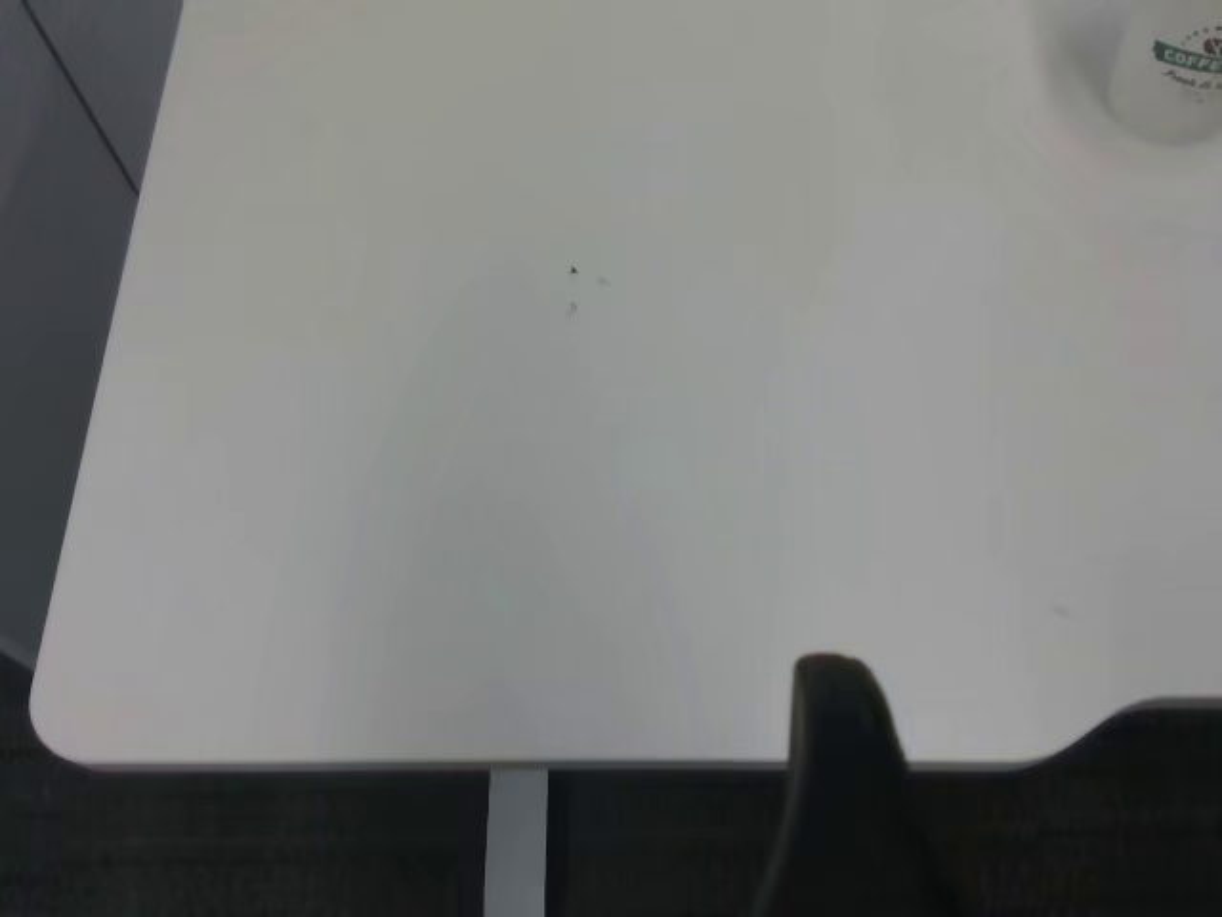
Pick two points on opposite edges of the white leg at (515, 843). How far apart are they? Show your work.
Real span ≈ 6.2 cm
Edges: (487, 842), (544, 844)
Span in pixels = √((544 - 487)² + (844 - 842)²) = 57 px
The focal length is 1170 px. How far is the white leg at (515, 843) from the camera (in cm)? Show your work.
Distance = focal length · real span / span in pixels = 1170 · 6.2 / 57 = 127.3 cm
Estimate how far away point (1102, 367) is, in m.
0.53
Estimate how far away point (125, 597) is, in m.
0.50
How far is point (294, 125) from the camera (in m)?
0.61
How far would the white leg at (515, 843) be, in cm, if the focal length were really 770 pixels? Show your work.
Distance = focal length · real span / span in pixels = 770 · 6.2 / 57 = 83.8 cm
